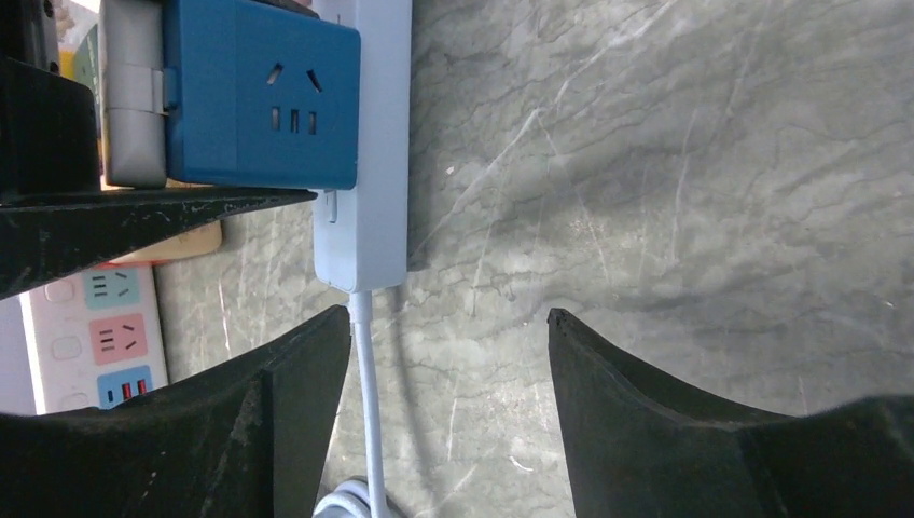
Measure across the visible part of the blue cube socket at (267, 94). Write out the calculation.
Actual span ~ 6.2 cm
Endpoints: (165, 91), (357, 97)
Apparent span = sqrt((357 - 165)**2 + (97 - 91)**2) = 192 px
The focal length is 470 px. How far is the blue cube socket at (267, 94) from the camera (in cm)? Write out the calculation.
Depth = focal length * actual span / apparent span = 470 * 6.2 / 192 = 15.2 cm
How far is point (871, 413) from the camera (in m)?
0.034
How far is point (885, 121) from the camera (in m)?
0.122
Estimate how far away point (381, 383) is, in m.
0.241
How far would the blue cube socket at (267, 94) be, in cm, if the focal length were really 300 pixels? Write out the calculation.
Depth = focal length * actual span / apparent span = 300 * 6.2 / 192 = 9.7 cm
